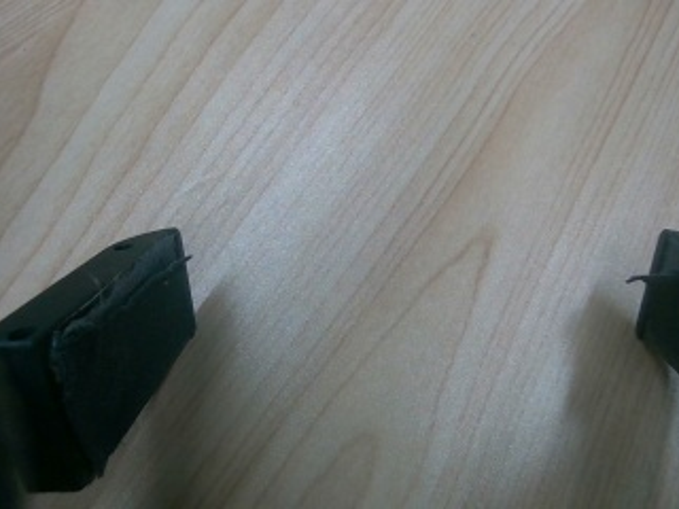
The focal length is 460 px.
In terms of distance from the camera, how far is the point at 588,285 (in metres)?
0.097

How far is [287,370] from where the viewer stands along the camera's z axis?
0.095 metres

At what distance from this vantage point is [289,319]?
0.099 meters

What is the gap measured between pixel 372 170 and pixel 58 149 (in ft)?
0.257

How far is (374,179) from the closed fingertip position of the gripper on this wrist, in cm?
2.3

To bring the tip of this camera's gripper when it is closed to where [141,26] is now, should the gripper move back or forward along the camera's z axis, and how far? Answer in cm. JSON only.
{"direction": "forward", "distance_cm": 2.5}

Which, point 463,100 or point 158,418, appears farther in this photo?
point 463,100

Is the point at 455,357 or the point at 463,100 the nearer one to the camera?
the point at 455,357

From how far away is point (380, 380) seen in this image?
9.3cm

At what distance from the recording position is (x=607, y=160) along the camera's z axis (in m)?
0.109

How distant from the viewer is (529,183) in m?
0.108

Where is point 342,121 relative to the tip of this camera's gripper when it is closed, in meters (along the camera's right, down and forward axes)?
(-0.019, -0.036, 0.008)

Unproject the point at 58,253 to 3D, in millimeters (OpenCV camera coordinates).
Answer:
(-63, 0, 109)

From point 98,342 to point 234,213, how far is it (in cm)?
5.2

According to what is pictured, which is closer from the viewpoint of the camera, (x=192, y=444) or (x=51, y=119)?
(x=192, y=444)

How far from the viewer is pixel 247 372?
3.76 inches

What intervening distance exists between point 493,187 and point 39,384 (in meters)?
0.093

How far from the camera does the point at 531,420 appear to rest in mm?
88

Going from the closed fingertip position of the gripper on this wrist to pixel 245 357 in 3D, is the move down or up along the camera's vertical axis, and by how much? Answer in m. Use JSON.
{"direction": "down", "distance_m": 0.019}

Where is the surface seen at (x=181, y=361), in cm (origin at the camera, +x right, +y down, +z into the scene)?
(-3.2, 2.2, 9.7)

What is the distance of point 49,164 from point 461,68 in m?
0.108

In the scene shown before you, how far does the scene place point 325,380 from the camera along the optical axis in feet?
0.308

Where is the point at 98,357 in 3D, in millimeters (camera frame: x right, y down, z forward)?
(-32, 14, 63)

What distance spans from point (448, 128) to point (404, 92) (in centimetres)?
1.6

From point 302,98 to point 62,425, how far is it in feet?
0.300
